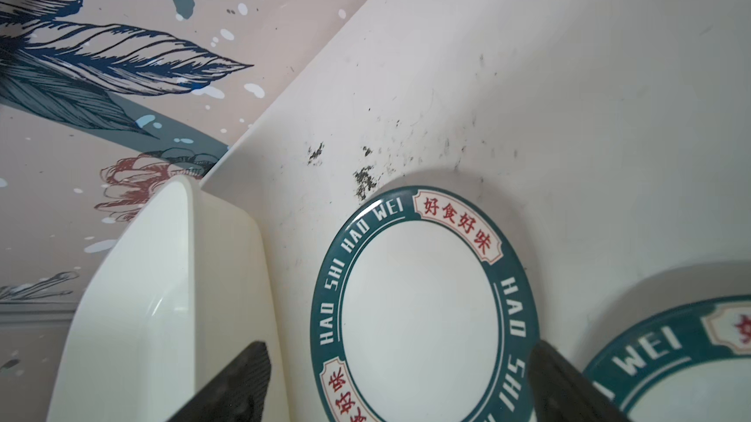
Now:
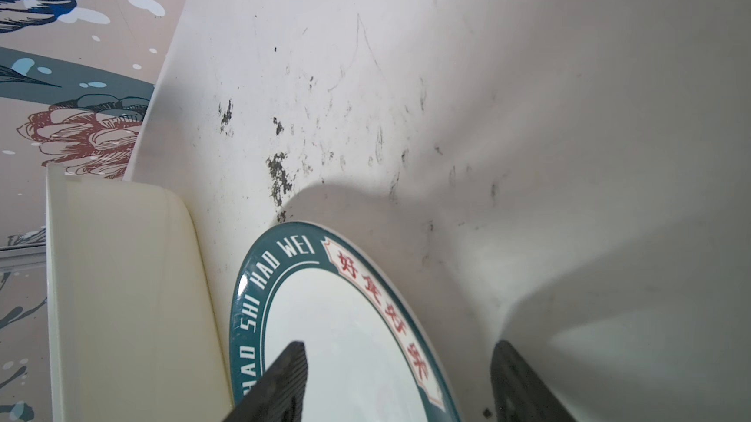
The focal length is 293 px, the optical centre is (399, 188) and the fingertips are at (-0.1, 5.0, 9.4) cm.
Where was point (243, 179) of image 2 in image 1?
[328, 190]
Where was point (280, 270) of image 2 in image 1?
[368, 233]
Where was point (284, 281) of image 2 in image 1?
[369, 242]
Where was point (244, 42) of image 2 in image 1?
[341, 107]
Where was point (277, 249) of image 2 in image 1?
[370, 215]
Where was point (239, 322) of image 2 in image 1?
[324, 283]
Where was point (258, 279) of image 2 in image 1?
[348, 244]
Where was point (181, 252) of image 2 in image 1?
[257, 252]
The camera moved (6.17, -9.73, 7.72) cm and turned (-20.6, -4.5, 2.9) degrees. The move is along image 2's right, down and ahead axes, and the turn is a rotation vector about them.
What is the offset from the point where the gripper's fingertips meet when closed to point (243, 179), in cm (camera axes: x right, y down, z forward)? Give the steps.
Same point in image 1: (328, 190)
Lens distortion: small
Without the rotation = (328, 190) rotated by (20.6, 4.5, -2.9) degrees = (346, 84)
Parallax in x = 346 - 243 = 103 px
Pixels from centre = 346 - 399 = -53 px
Depth = (focal length · move right - pixels from centre · move ahead) / parallax = (293 · 6.17 - (-53) · 7.72) / 103 = (1807.81 - (-409.16)) / 103 = 2216.97 / 103 = 21.5 cm
Right of the camera = (x - centre x) · depth / focal length = (243 - 399) · 21.5 / 293 = -11.4 cm
Down from the camera = (y - centre y) · depth / focal length = (179 - 188) · 21.5 / 293 = -0.7 cm
Offset = (right, down, depth) - fingertips = (-11.4, -0.7, 21.5) - (-0.1, 5.0, 9.4) = (-11.3, -5.7, 12.1) cm
Between the fingers? no
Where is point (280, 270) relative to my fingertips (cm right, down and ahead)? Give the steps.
Same point in image 1: (368, 233)
Lens distortion: small
Without the rotation = (368, 233) rotated by (20.6, 4.5, -2.9) degrees = (391, 127)
Parallax in y = 127 - 270 = -143 px
Pixels from centre = 127 - 188 = -61 px
Depth = (focal length · move down - pixels from centre · move ahead) / parallax = (293 · (-9.73) - (-61) · 7.72) / (-143) = (-2850.89 - (-470.92)) / (-143) = -2379.97 / (-143) = 16.6 cm
Right of the camera ≈ -6.7 cm
Down from the camera ≈ 4.3 cm
Offset = (right, down, depth) - fingertips = (-6.7, 4.3, 16.6) - (-0.1, 5.0, 9.4) = (-6.6, -0.7, 7.2) cm
Between the fingers? no
